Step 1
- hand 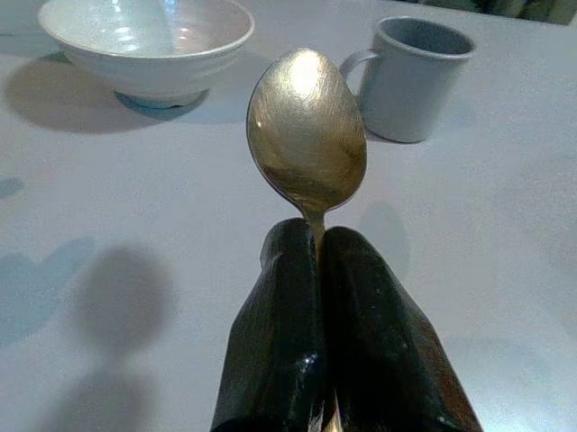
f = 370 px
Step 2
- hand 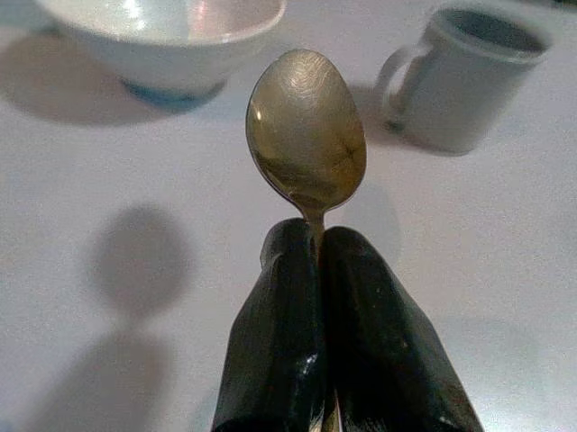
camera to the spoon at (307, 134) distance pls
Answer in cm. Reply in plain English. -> The depth is 11.8 cm.
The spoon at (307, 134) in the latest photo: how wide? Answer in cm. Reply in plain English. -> About 4.9 cm across.
